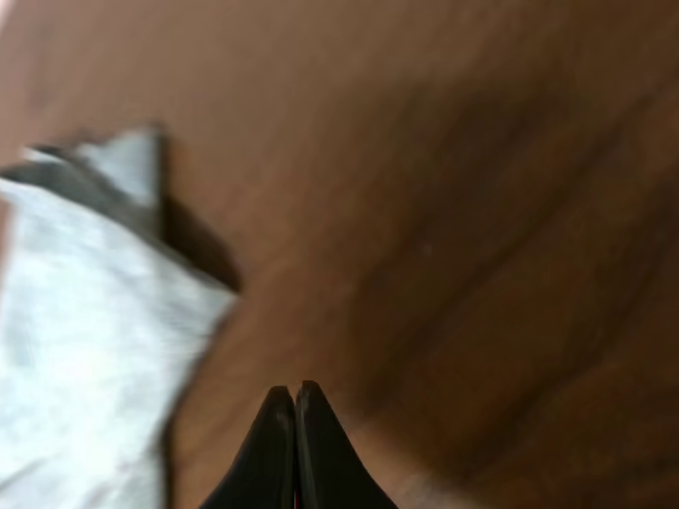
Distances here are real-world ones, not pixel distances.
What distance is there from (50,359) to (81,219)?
0.067 metres

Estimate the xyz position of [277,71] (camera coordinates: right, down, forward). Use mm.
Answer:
(-19, -56, 139)

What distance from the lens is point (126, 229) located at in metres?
0.144

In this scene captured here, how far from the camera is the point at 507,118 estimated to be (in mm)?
103

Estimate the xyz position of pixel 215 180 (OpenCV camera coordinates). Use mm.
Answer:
(-41, -25, 150)

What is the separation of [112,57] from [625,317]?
0.672ft

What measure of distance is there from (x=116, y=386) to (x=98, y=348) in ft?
0.057

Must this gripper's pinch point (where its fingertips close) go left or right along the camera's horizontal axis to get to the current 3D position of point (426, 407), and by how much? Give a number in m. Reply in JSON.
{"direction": "right", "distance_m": 0.030}

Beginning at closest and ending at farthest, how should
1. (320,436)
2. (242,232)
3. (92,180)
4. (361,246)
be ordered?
(320,436) < (361,246) < (242,232) < (92,180)

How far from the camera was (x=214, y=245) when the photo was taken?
0.484 feet

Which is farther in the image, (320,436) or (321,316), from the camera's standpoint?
(321,316)

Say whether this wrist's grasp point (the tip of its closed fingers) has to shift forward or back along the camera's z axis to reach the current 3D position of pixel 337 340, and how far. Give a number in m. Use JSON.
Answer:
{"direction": "forward", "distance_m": 0.027}

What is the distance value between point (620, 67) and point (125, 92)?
0.170 meters

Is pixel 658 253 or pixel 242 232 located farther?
pixel 242 232

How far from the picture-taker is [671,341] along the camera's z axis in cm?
8.6

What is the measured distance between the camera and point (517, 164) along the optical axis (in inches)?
4.00

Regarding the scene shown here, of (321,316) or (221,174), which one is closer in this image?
(321,316)

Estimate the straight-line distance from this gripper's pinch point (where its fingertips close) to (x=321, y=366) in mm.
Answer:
29

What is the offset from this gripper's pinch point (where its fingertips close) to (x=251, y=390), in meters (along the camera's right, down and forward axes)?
(-0.016, 0.006, 0.041)

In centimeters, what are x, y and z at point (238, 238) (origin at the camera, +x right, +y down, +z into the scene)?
(-3.2, -0.5, 14.2)

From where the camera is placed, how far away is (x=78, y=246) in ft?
0.533

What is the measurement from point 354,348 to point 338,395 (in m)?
0.013

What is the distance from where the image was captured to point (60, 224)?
0.165m

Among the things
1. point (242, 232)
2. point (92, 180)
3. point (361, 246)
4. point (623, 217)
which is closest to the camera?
point (623, 217)

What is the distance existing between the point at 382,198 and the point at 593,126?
4.6 cm

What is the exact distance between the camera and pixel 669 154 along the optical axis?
0.089 metres

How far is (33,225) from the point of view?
181 millimetres
